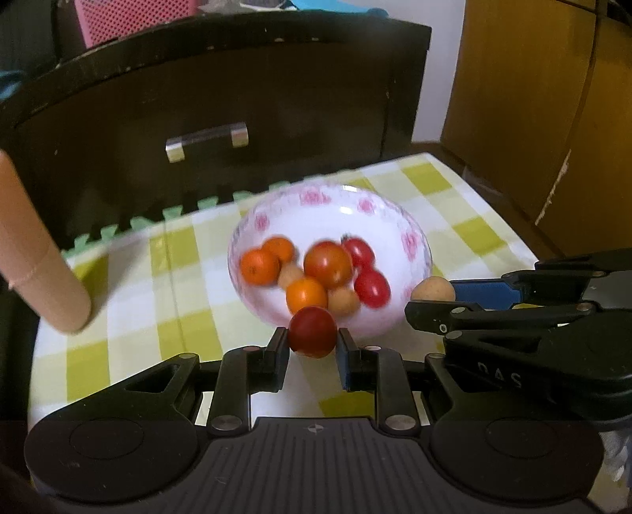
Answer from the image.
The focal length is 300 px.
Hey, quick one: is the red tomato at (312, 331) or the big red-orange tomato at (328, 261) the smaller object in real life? the red tomato
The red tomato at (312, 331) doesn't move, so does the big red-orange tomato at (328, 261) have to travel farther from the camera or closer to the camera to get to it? closer
